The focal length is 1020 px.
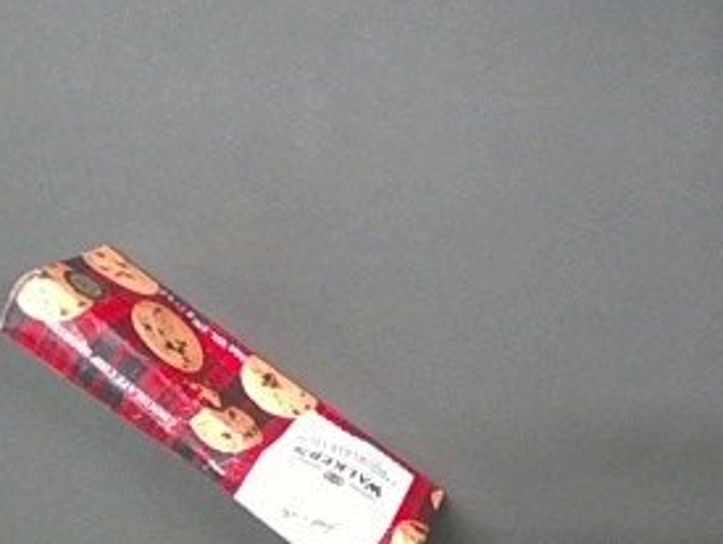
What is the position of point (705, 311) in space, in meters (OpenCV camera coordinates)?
(0.183, 0.021, 0.528)

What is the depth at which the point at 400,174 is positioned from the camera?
538mm

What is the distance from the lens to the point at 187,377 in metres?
0.51

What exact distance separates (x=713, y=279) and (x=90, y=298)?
31.6 centimetres

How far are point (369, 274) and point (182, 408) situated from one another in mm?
121

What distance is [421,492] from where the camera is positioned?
20.16 inches

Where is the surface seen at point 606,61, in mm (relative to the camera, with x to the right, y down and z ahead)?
(125, -107, 522)

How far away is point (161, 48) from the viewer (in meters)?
0.55

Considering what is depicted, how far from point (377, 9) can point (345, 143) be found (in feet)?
0.23

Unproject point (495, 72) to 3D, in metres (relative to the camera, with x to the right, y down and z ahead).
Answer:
(0.069, -0.102, 0.528)

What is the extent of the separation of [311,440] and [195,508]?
10.2 cm

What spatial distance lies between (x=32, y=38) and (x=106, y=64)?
39mm

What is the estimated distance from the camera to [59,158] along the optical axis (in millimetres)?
556

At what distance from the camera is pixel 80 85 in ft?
1.81

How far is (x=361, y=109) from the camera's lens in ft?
1.76

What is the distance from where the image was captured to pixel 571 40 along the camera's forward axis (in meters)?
0.52

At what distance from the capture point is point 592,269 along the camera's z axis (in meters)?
0.53

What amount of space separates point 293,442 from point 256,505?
3.6 centimetres
